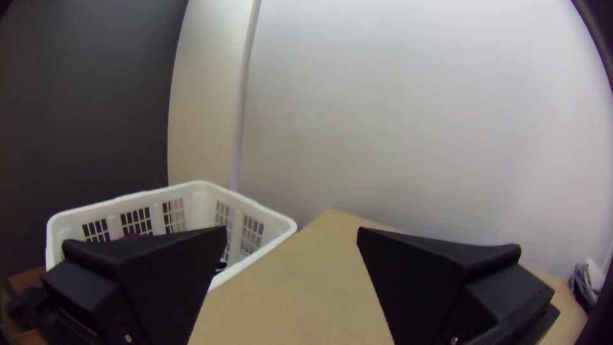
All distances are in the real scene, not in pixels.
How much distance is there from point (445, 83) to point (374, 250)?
61.2 centimetres

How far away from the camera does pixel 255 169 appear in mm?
836

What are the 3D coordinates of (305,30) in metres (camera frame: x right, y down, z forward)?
(0.049, -0.494, 0.624)

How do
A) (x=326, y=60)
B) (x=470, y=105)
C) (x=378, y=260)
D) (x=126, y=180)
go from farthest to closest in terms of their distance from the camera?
(x=126, y=180)
(x=326, y=60)
(x=470, y=105)
(x=378, y=260)

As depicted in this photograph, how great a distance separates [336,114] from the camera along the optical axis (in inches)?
25.33

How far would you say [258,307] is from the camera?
0.874 feet

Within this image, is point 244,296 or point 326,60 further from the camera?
point 326,60

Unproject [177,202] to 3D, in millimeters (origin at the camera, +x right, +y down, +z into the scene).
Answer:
(-365, 84, 641)

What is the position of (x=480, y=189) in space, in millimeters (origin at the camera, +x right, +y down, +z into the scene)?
(541, 36, 455)

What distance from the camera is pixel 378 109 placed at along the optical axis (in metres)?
0.578

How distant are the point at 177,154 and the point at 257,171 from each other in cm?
54.9

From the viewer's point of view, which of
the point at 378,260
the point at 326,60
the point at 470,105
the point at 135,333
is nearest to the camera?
the point at 135,333

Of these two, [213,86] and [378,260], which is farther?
[213,86]

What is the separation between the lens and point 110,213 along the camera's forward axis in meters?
0.437

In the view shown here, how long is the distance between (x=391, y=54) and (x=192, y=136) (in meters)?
0.904

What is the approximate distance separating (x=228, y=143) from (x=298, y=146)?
30.3cm

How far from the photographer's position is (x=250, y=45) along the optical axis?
2.421ft

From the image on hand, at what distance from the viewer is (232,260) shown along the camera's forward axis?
0.668 m

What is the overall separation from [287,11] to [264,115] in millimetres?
409

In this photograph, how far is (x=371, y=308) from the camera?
0.905 feet

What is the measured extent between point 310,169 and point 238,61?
50.1 cm

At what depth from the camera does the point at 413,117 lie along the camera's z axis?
0.531 metres
